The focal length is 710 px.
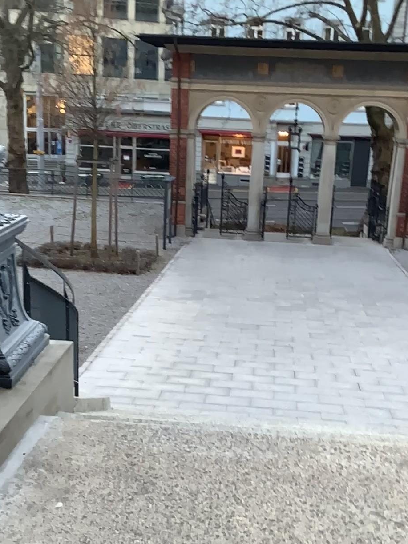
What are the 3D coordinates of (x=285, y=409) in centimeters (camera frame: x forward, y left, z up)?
(431, -50, -84)

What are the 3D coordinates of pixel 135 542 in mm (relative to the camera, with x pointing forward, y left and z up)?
(2563, 250, -984)

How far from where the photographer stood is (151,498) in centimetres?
286

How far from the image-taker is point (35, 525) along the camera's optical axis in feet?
8.64

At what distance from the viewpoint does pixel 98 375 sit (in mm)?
4898

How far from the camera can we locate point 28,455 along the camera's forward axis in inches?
124

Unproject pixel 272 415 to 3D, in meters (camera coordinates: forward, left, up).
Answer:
(4.23, -0.41, -0.86)

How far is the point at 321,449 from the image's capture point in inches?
131

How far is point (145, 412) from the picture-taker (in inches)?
166

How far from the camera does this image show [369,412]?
4.13m

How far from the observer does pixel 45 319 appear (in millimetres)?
4663

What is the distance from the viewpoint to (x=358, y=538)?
8.60 feet
